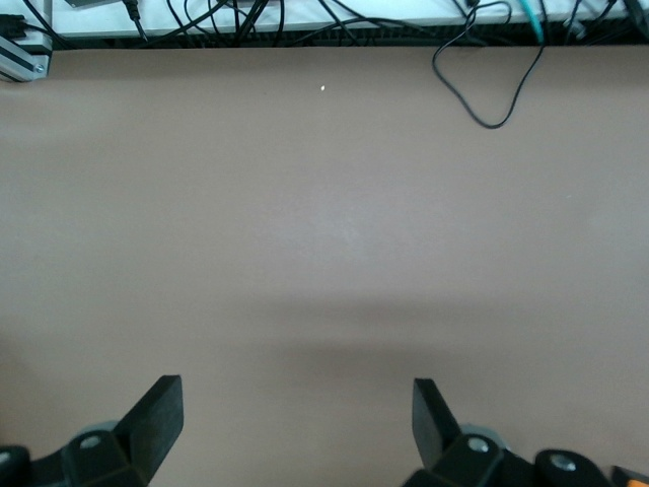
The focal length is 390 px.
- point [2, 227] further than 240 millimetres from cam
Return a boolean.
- True
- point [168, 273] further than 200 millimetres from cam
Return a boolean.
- True
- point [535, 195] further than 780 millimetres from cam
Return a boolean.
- False
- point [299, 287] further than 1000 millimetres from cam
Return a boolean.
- False
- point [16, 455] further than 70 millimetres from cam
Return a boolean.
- True
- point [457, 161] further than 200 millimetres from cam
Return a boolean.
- True
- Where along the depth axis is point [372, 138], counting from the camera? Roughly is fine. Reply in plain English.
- Around 523 millimetres.
